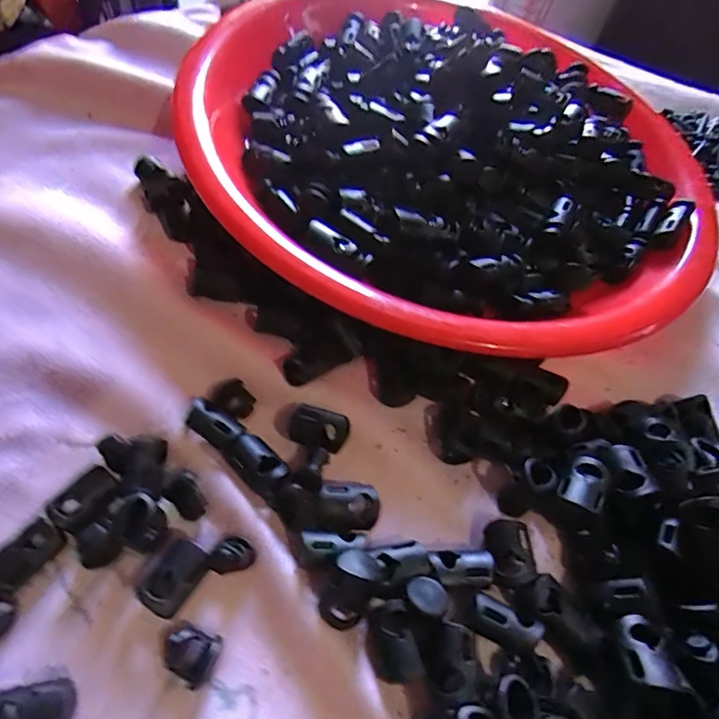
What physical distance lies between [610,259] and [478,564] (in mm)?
154

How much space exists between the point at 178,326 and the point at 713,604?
0.198 meters

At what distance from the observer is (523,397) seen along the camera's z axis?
0.186 m

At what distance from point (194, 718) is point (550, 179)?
240 millimetres

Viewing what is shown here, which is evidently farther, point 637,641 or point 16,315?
point 16,315

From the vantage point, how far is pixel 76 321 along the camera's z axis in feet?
0.609

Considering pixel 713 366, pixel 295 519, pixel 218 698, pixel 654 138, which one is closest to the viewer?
pixel 218 698

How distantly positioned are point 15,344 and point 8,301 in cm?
2.2

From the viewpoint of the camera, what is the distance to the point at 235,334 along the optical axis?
18.9 cm

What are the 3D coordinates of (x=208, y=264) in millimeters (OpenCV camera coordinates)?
(-65, -40, 206)

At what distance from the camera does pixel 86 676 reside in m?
0.126

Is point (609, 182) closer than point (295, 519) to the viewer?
No

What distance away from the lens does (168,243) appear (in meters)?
0.217

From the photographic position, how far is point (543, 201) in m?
0.222

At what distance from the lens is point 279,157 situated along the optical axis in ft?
0.694

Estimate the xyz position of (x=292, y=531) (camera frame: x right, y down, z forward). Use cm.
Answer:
(-2.2, 5.5, 15.3)

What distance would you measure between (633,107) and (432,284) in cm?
19.6

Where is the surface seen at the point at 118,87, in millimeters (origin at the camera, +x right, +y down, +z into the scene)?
(-130, -147, 261)

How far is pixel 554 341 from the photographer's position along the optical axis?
179 millimetres

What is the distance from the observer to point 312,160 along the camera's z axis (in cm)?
21.1

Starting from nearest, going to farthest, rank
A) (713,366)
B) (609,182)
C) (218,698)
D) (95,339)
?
(218,698) < (95,339) < (713,366) < (609,182)

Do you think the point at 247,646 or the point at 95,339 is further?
the point at 95,339
